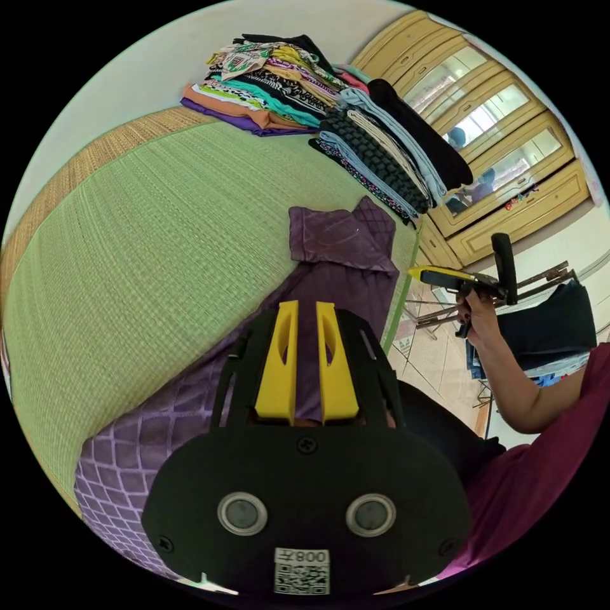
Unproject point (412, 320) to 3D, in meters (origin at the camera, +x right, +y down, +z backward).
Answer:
(1.043, 0.091, -1.608)

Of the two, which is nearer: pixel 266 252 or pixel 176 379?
pixel 176 379

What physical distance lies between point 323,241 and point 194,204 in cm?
29.4

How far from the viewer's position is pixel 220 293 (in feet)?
0.916

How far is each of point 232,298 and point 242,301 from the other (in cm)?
1.8

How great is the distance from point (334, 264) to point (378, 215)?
31.8 centimetres

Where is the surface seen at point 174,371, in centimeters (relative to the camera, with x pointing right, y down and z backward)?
(-20.3, 9.1, -21.9)

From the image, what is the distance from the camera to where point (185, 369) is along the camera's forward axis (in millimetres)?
225

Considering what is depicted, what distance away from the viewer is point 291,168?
450 mm

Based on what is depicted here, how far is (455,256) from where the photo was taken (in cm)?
161.7

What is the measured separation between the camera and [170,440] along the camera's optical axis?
16.6 cm

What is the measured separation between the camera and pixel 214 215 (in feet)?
1.013

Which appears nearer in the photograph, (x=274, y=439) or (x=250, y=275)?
(x=274, y=439)

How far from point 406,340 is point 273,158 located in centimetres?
167.5

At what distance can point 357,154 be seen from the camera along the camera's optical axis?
0.495 m

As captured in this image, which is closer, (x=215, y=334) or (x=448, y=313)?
(x=215, y=334)

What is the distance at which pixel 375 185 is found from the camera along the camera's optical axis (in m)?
0.556

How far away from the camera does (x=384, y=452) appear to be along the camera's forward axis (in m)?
0.044

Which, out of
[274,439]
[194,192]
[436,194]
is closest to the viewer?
[274,439]

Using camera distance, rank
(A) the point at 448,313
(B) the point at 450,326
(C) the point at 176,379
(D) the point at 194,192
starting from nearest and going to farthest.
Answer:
(C) the point at 176,379 → (D) the point at 194,192 → (A) the point at 448,313 → (B) the point at 450,326

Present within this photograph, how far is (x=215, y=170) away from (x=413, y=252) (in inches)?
27.22

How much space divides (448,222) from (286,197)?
1.861 meters

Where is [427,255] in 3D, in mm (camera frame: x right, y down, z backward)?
(1486, -696, -1864)
